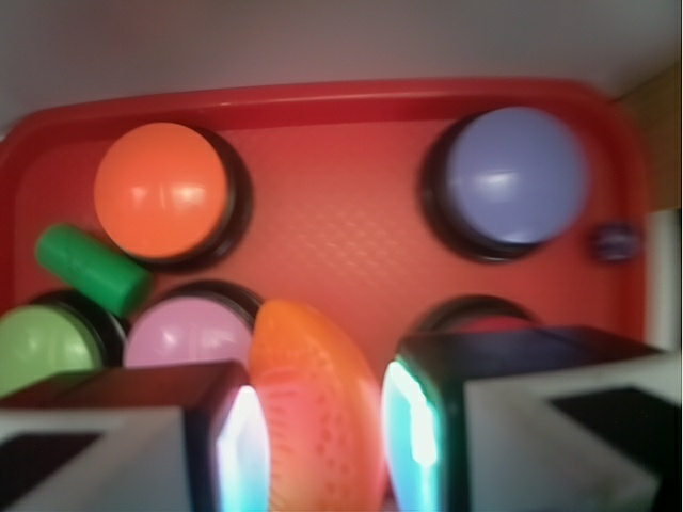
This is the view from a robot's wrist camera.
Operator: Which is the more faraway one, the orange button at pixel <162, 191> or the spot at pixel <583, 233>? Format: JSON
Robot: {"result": "spot at pixel <583, 233>"}
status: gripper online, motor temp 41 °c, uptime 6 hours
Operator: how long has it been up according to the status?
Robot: it's been up for 6 hours.
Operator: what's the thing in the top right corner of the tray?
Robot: a round bluish-purple button with a black base
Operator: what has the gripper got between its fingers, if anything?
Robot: it's got an orange curved thing with a dotted, seed-like pattern between its fingers.
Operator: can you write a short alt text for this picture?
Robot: a gripper reaching into a red tray of colourful round buttons and a few small objects.
